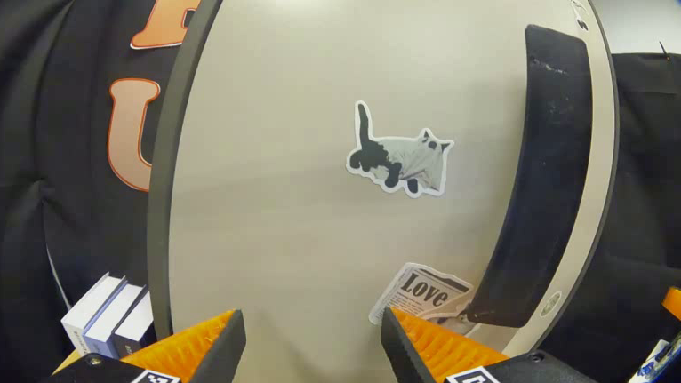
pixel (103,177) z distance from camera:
54.2cm
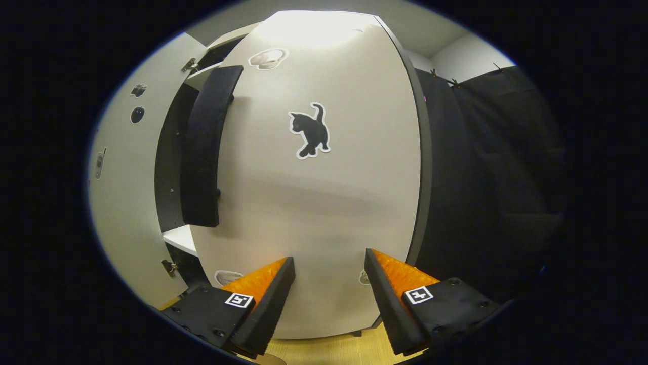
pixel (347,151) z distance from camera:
14.7cm
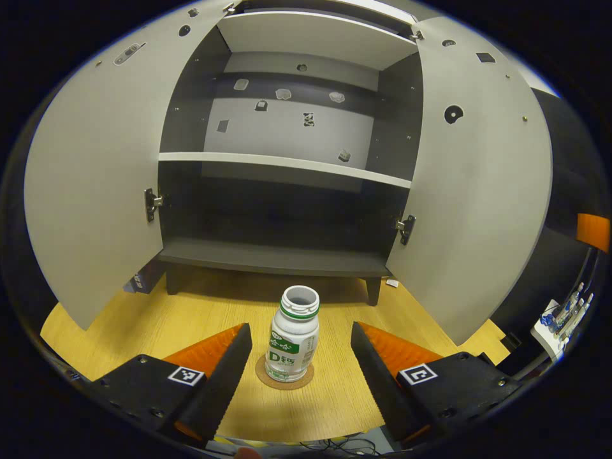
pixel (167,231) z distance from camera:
33.9cm
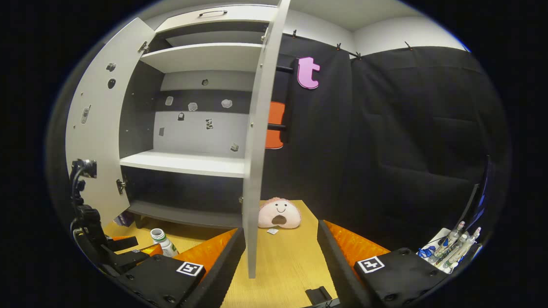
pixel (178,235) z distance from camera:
48.3cm
